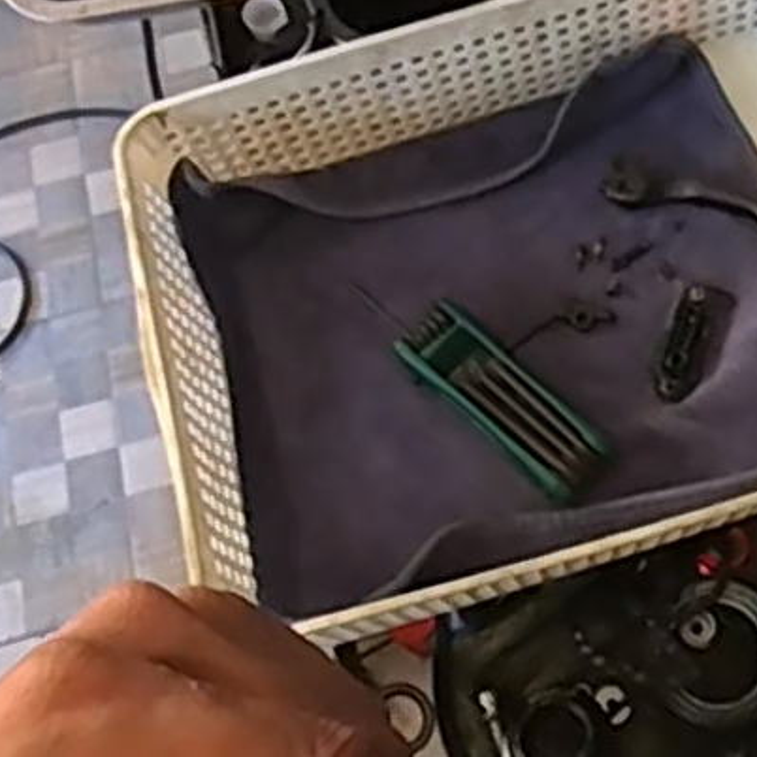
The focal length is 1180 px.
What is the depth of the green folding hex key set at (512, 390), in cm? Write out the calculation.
Edge pixels: (419, 323), (588, 476)
Actual span: about 10.2 cm
Span in pixels = sqrt((588 - 419)^2 + (476 - 323)^2) = 228 px
Distance = focal length * actual span / span in pixels = 1180 * 10.2 / 228 = 52.8 cm
